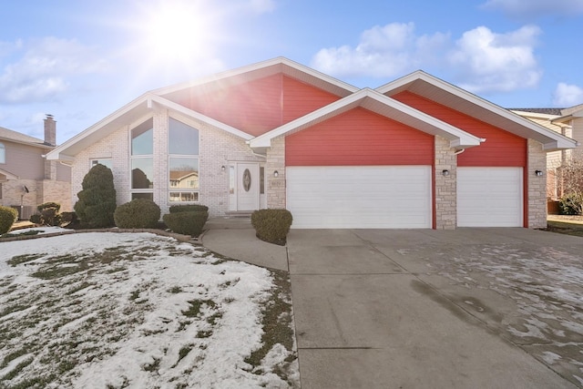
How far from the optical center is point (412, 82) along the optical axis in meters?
10.6

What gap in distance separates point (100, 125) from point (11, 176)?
10.6 meters

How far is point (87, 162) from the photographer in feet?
38.8

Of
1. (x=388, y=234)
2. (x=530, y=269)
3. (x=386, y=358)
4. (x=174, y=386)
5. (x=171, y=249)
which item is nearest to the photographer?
(x=174, y=386)

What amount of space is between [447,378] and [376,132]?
27.5 ft

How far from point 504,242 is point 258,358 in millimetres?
7837

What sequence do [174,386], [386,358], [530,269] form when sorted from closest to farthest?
1. [174,386]
2. [386,358]
3. [530,269]

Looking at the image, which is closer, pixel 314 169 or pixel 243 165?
pixel 314 169

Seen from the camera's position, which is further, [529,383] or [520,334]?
[520,334]

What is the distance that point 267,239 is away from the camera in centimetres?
725

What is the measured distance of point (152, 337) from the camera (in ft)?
8.87

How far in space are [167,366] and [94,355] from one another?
0.74 meters

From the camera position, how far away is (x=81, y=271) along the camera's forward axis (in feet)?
15.5

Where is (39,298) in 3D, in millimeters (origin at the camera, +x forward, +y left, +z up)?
(3646, 3417, -1409)

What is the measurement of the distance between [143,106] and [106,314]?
969cm

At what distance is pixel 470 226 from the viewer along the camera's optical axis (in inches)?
394

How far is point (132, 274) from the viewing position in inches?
176

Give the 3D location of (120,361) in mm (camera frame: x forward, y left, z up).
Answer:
(2324, 1477, -1442)

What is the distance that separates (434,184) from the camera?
9.42 metres

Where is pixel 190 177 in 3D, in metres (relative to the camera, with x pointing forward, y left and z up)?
(11.13, 4.17, 0.72)

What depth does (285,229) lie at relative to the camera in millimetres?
7363

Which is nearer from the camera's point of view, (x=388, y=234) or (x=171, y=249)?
(x=171, y=249)

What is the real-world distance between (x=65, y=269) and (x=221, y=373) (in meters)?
4.41
